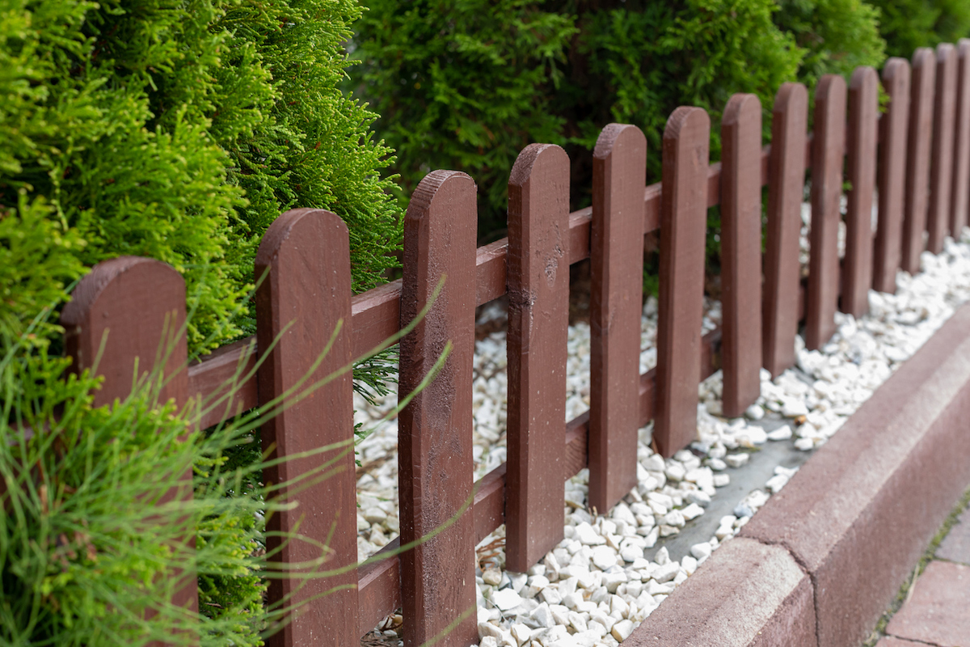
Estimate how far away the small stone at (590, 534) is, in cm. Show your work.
Opposite edges: (580, 522), (603, 544)
Real size ~ 7.7 cm
Size in pixels = sqrt((603 - 580)**2 + (544 - 522)**2) = 32 px
Focal length ~ 880 px
Distance = focal length * real size / size in pixels = 880 * 7.7 / 32 = 211.8 cm
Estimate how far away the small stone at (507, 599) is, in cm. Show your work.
Opposite edges: (490, 599), (521, 599)
Real size ~ 7.1 cm
Size in pixels = 521 - 490 = 31 px
Distance = focal length * real size / size in pixels = 880 * 7.1 / 31 = 201.5 cm
